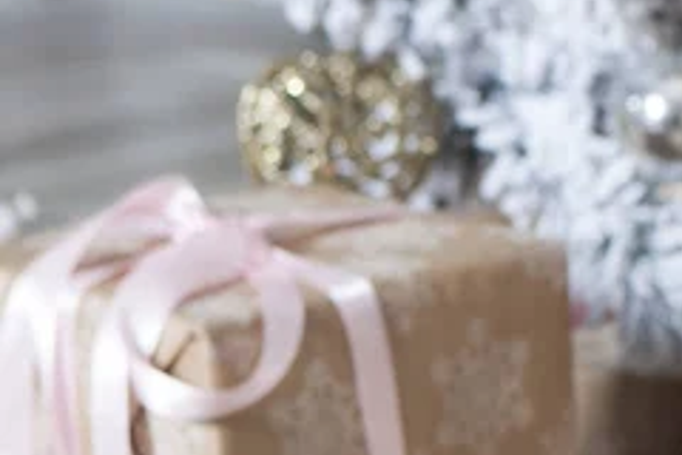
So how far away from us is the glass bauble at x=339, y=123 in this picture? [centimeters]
Roughly 159.5 cm from the viewpoint.
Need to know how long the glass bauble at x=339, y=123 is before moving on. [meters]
I make the glass bauble at x=339, y=123 about 0.080 m.
